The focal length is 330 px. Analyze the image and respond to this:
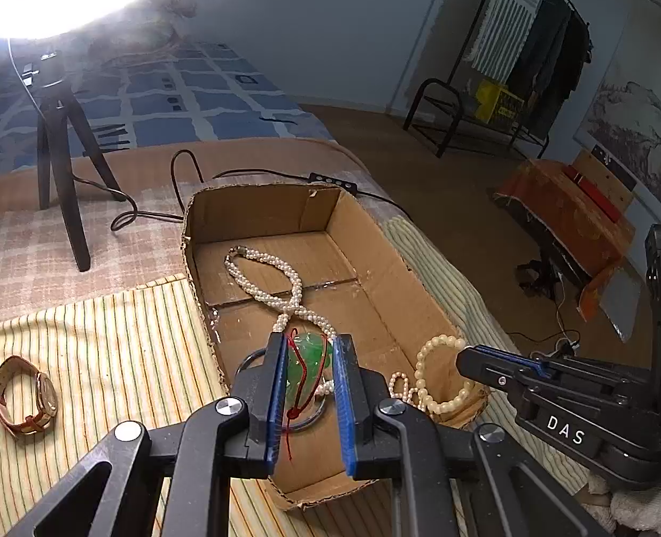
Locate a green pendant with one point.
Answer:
(312, 364)

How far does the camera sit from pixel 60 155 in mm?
204

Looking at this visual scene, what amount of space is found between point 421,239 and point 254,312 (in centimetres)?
24.8

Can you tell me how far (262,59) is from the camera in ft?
4.534

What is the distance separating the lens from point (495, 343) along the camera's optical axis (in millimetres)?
345

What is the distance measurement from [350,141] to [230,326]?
140.8cm

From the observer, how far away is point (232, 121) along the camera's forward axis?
570 millimetres

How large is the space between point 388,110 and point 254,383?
221.5 cm

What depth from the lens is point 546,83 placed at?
4.937ft

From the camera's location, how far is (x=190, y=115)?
550mm

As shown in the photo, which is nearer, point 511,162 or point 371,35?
point 371,35

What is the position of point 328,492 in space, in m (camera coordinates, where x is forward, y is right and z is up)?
(0.185, 0.002, -0.151)

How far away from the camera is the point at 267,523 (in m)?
0.167

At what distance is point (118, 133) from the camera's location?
0.446 meters

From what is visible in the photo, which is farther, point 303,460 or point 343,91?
point 343,91

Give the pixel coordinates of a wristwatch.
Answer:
[23,397]

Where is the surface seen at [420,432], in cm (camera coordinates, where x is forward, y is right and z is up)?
(6.9, 2.2, -3.9)

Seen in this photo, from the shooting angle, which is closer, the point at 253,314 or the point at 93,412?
the point at 93,412

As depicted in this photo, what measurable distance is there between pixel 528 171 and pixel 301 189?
1457 millimetres
